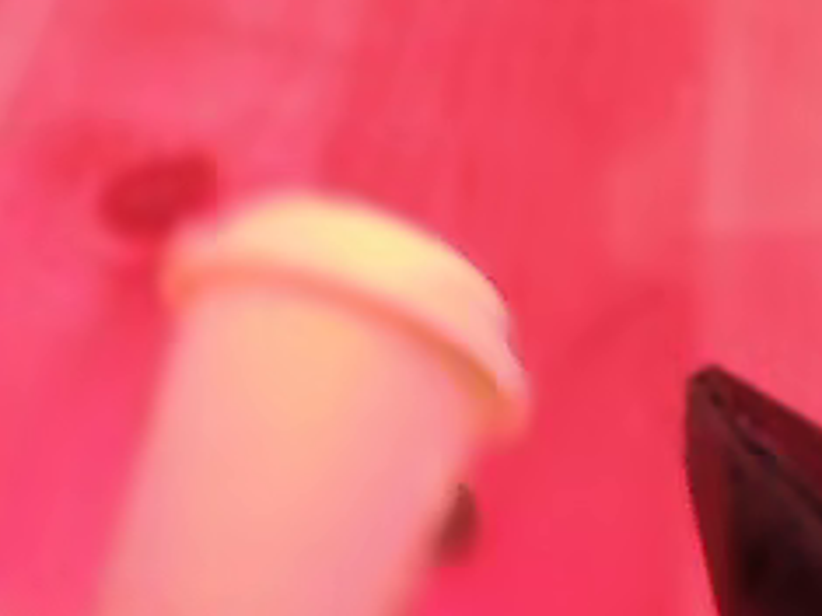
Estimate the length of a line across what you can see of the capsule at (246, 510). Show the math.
True span ≈ 3.0 cm
Edge pixels: (127, 486), (443, 551)
Apparent span = √((443 - 127)² + (551 - 486)²) = 323 px
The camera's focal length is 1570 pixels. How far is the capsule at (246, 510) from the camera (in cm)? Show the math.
Distance = focal length · true span / apparent span = 1570 · 3.0 / 323 = 14.6 cm
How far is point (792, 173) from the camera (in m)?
0.198
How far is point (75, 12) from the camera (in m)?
0.206
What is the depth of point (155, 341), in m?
0.176
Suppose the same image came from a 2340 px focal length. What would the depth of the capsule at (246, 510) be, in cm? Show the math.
Distance = focal length · true span / apparent span = 2340 · 3.0 / 323 = 21.7 cm
